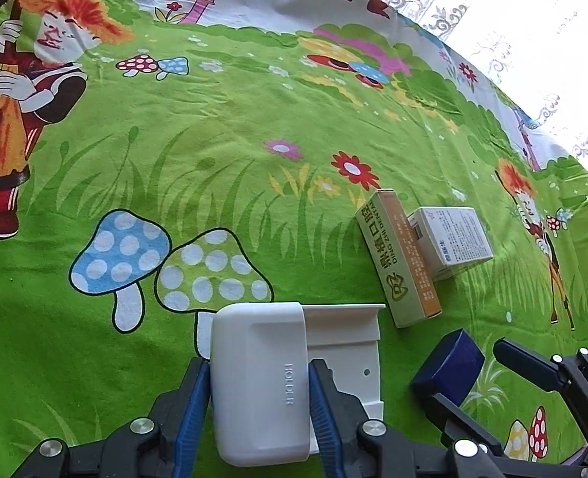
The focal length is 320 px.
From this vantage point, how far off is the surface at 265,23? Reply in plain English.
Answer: I'd say 33.2 cm.
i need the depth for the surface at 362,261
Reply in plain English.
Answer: The depth is 19.5 cm.
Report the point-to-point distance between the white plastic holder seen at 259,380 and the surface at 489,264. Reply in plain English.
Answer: 24.6 cm or so.
